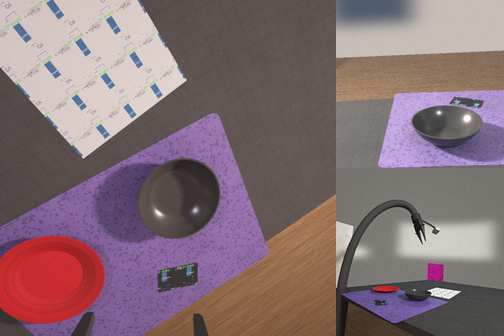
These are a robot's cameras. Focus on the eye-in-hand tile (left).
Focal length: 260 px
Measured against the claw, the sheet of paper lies left.
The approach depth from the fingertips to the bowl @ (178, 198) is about 32.4 cm.
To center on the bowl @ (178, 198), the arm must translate right.
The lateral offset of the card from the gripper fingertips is 1.2 cm to the right.
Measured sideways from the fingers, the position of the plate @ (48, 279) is 21.3 cm to the left.
